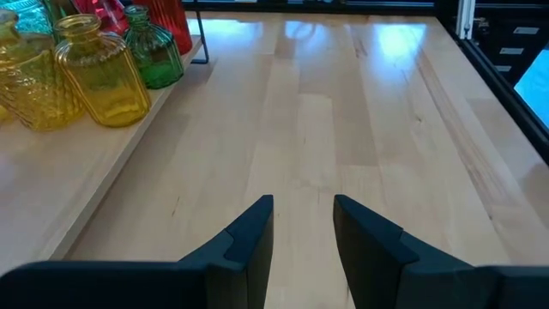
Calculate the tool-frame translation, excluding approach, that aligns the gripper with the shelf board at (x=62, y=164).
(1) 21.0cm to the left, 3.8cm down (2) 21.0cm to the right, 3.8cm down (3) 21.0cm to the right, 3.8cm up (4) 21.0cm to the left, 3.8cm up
1
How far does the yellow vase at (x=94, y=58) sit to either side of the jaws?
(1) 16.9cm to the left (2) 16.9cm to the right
1
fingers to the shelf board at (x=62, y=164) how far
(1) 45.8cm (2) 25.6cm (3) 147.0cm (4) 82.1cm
2
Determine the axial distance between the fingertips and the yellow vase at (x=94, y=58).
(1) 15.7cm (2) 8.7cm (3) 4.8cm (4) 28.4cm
1
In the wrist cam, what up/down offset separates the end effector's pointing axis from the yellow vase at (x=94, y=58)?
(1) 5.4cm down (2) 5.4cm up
2
